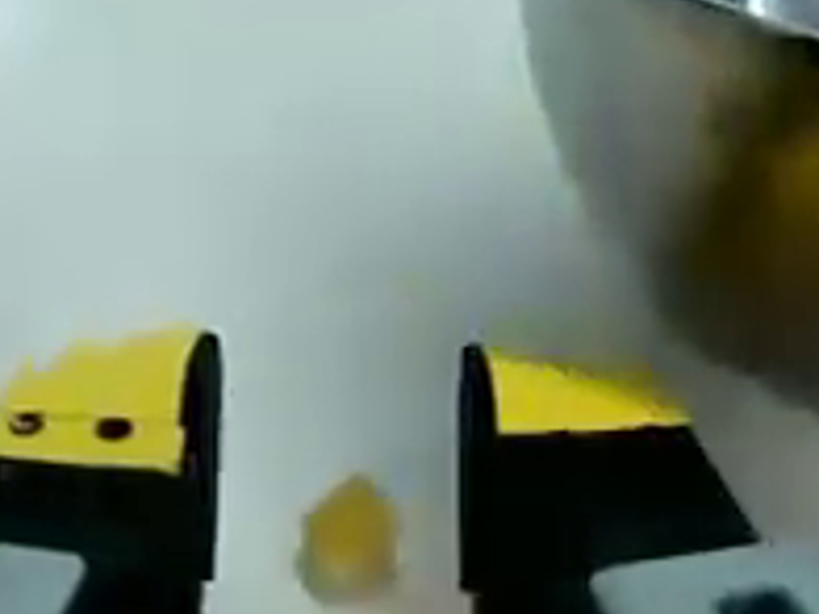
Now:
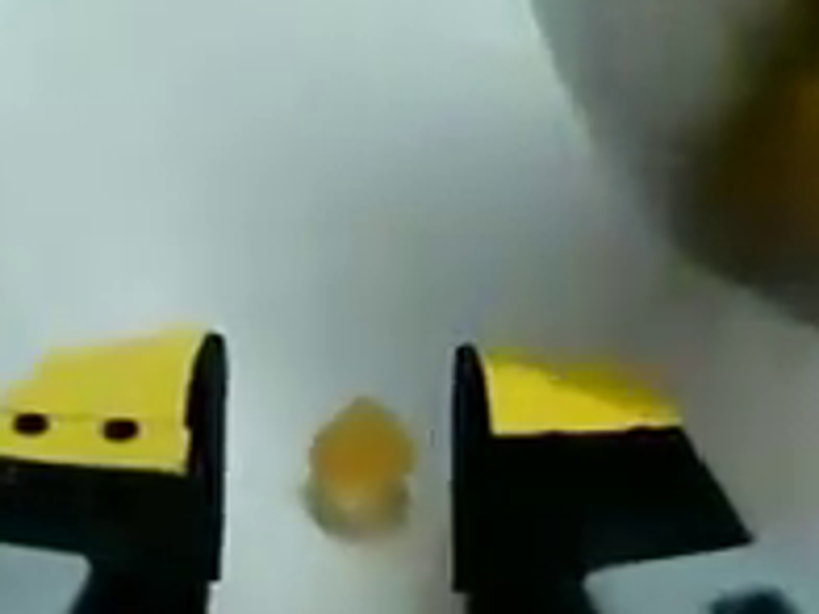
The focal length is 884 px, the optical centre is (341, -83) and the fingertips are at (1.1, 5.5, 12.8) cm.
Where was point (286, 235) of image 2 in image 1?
[299, 270]
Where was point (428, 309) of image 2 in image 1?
[434, 347]
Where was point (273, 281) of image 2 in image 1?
[282, 313]
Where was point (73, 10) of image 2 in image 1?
[100, 61]
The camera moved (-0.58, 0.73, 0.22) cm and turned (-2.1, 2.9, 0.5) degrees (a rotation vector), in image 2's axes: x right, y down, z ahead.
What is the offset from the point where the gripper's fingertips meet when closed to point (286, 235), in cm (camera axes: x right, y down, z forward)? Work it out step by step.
In image 1: (299, 270)
Lens distortion: significant, but it mostly cancels in the depth
Without the rotation = (299, 270) rotated by (2.1, -2.9, -0.5) degrees = (258, 235)
Shift in x = 258 - 286 = -28 px
Pixels from centre = 258 - 341 = -83 px
Depth = (focal length * move right - pixels from centre * move ahead) / shift = (884 * (-0.58) - (-83) * 0.22) / (-28) = (-512.72 - (-18.26)) / (-28) = -494.46 / (-28) = 17.7 cm
Right of the camera ≈ -1.2 cm
Down from the camera ≈ 6.7 cm
From the fingertips = (right, down, depth) - fingertips = (-1.2, 6.7, 17.7) - (1.1, 5.5, 12.8) = (-2.3, 1.2, 4.9) cm
If I closed now, would that point be between the fingertips? no
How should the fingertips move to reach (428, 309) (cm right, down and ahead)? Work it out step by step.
In image 1: (434, 347)
Lens distortion: too large to triangulate
Depth by eye ≈ 14.9 cm
Right of the camera ≈ 1.6 cm
Down from the camera ≈ 7.1 cm
From the fingertips = (right, down, depth) - fingertips = (1.6, 7.1, 14.9) - (1.1, 5.5, 12.8) = (0.5, 1.6, 2.1) cm
If I closed now, would that point be between the fingertips? no
